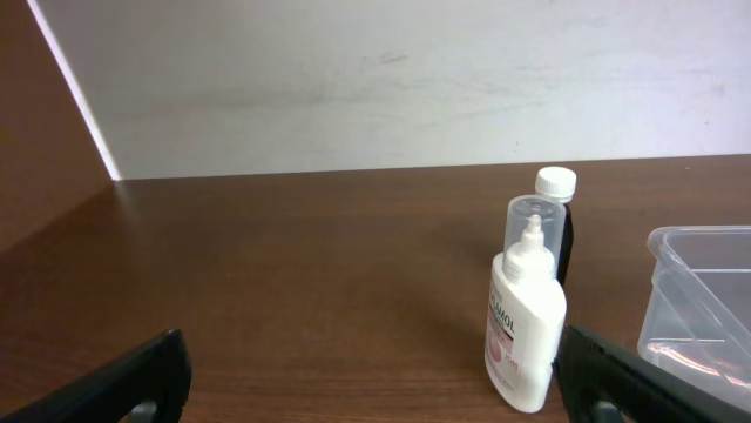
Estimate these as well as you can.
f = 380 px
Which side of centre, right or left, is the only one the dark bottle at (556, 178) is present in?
Right.

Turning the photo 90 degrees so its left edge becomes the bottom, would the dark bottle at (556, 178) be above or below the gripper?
Above.

